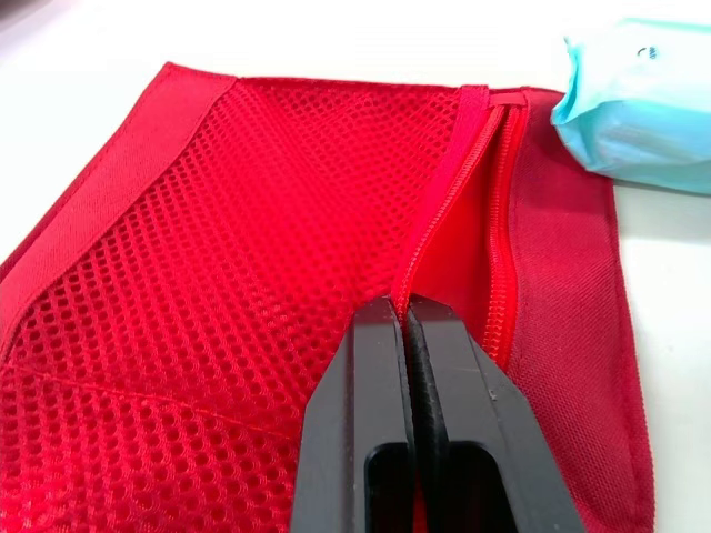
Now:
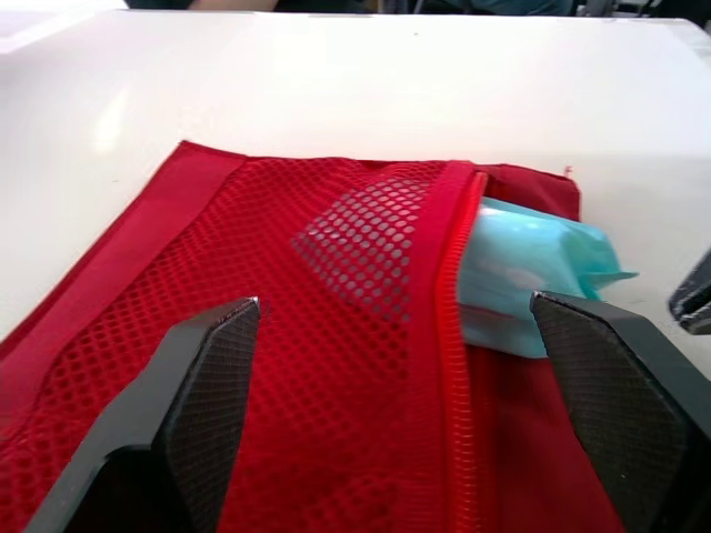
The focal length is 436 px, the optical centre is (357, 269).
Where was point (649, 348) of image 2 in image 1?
on the gripper
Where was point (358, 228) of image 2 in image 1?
moved
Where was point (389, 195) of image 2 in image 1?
moved
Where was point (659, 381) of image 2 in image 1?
on the gripper
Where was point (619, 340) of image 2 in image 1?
on the gripper
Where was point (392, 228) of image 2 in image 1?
moved
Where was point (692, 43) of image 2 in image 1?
out of view
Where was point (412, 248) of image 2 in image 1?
moved
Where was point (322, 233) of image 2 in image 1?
moved
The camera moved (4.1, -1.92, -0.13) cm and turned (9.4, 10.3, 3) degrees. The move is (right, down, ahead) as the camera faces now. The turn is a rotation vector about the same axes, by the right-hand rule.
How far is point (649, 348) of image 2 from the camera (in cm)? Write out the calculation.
Match in image 1: it moves with the camera, so can't triangulate
Depth: about 6.7 cm
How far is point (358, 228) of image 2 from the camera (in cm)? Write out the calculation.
Match in image 1: it moved, so can't triangulate
Depth: about 14.1 cm
